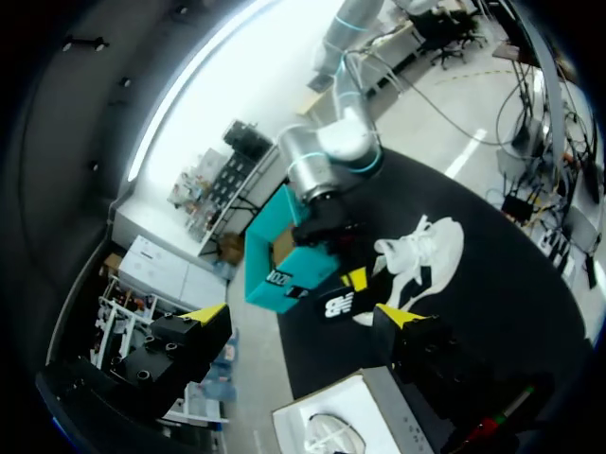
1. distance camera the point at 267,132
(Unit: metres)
2.764
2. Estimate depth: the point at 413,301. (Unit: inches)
13.9
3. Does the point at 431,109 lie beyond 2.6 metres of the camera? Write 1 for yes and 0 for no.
0
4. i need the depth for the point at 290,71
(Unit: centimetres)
226.0
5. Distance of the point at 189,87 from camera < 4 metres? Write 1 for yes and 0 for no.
1
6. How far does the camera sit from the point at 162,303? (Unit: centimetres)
229.9
